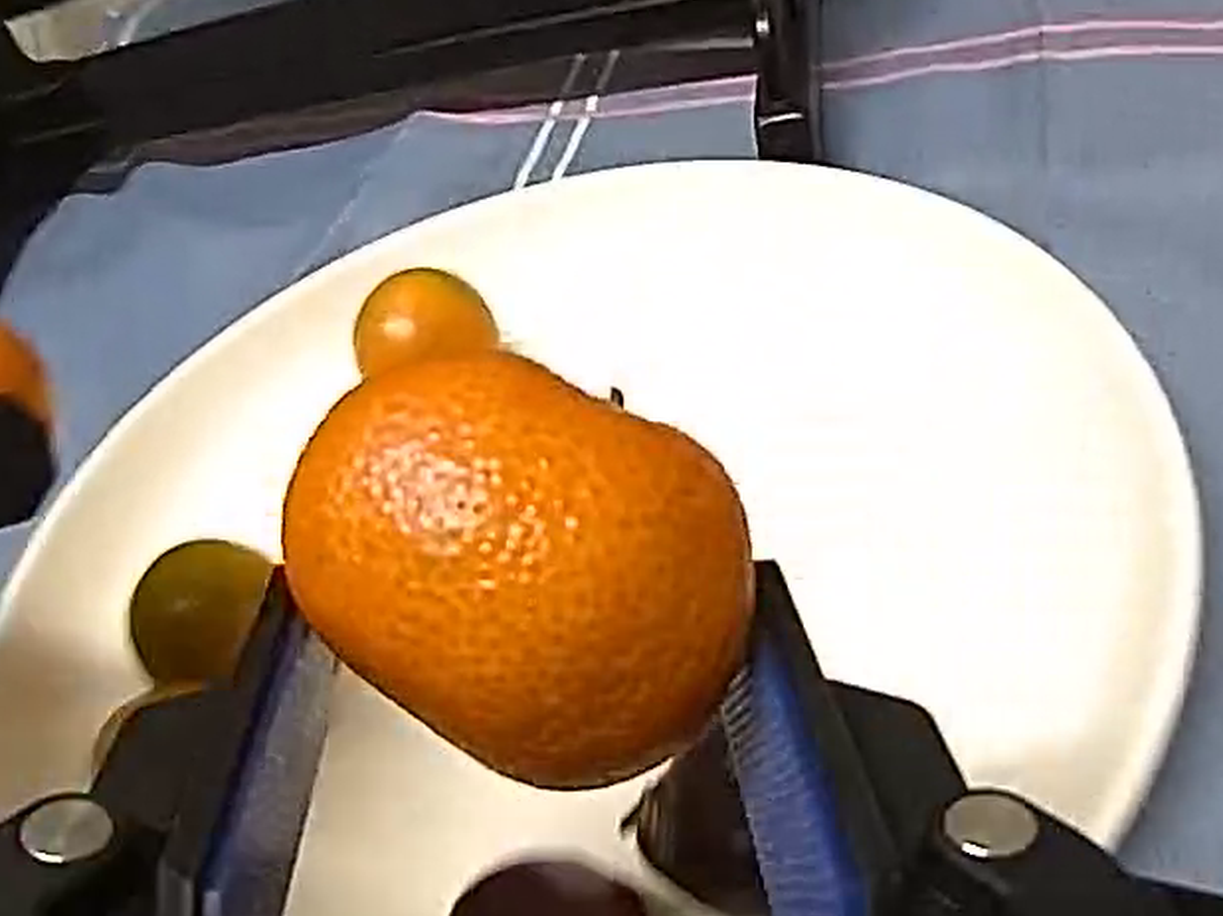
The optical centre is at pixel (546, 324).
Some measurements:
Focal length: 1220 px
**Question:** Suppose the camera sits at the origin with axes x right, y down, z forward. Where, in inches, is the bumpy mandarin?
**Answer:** (-0.1, 0.9, 3.8)

